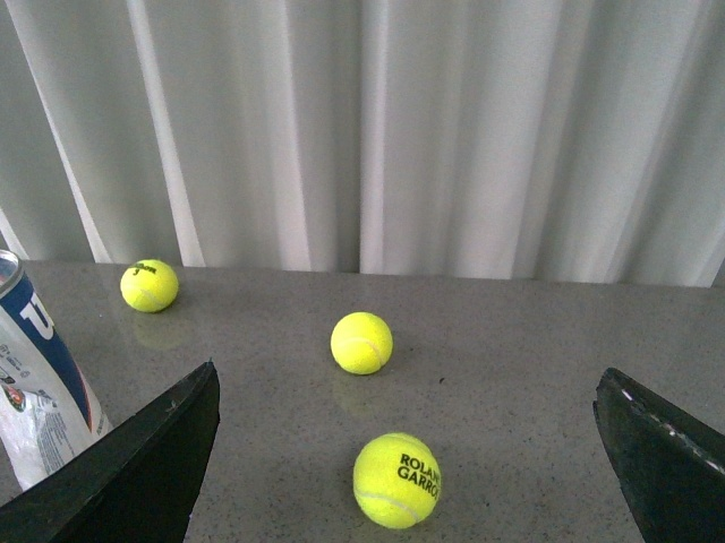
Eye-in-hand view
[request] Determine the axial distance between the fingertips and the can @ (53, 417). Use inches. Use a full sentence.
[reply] For the fingertips to be even with the can @ (53, 417), the arm must advance 5 in.
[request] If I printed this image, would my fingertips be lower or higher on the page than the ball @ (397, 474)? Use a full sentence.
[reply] In the image, the fingertips appear higher than the ball @ (397, 474).
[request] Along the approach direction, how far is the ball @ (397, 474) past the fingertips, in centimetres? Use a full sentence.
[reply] To be level with the ball @ (397, 474), the gripper must still advance 14 cm.
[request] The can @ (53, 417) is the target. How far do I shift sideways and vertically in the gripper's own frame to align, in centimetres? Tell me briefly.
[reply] Move 21 cm to the left and 15 cm down.
